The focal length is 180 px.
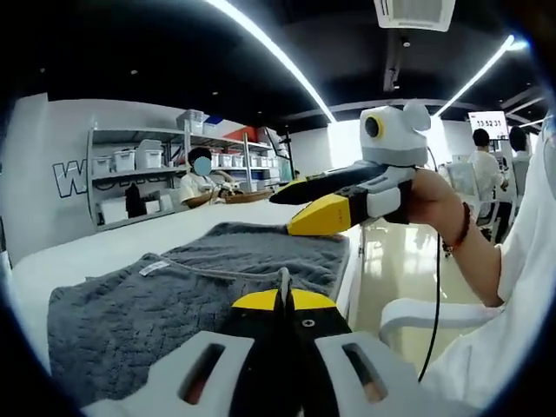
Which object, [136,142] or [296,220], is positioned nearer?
[296,220]

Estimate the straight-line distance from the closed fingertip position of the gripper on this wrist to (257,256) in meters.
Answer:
0.163

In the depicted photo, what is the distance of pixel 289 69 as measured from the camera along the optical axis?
2.205 m

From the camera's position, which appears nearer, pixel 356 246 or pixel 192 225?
pixel 356 246

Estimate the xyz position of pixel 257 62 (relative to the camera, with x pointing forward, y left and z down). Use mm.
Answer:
(2350, 394, -2453)

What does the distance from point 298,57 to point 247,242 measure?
3445 mm

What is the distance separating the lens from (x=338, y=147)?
17.330 ft

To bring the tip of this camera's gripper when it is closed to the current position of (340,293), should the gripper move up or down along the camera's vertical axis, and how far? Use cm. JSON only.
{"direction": "down", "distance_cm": 3.9}

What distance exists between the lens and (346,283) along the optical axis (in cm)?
18.8

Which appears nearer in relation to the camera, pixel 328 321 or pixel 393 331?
pixel 328 321

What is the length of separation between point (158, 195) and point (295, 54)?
10.544 feet

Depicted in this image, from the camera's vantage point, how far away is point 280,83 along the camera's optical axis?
3188 millimetres

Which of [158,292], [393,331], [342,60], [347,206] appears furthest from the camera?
[342,60]

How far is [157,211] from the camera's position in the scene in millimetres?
2218

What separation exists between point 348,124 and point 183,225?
567.1 centimetres

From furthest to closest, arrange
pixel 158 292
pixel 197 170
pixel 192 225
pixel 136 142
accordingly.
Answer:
pixel 136 142, pixel 197 170, pixel 192 225, pixel 158 292

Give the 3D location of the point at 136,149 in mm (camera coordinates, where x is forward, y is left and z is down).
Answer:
(1730, 1850, -749)

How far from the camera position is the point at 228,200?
4.539 feet

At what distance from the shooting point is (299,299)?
9.2 cm

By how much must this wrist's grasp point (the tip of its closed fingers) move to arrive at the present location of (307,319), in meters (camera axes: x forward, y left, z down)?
(-0.053, -0.014, -0.001)

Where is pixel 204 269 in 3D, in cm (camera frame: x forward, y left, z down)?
(22.8, 10.5, 8.5)

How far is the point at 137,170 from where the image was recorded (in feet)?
5.451

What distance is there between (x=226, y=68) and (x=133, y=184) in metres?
2.372

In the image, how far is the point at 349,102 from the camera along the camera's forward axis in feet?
13.859

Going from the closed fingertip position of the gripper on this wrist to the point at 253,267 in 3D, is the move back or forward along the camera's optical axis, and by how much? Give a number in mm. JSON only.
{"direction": "forward", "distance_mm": 117}

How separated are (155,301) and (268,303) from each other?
150 mm

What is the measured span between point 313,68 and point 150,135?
10.251ft
